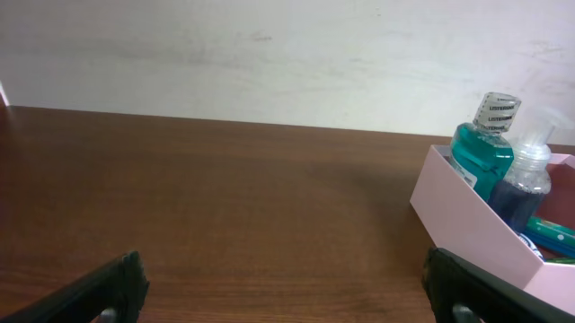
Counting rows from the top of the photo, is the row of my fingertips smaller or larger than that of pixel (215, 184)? Larger
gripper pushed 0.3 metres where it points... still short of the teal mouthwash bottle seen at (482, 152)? No
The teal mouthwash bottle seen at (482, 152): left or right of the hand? Right
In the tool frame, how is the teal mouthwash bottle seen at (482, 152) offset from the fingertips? 0.201 metres to the right, 0.051 metres down, 0.205 metres forward
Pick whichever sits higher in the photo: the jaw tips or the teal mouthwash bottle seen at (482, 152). The teal mouthwash bottle seen at (482, 152)
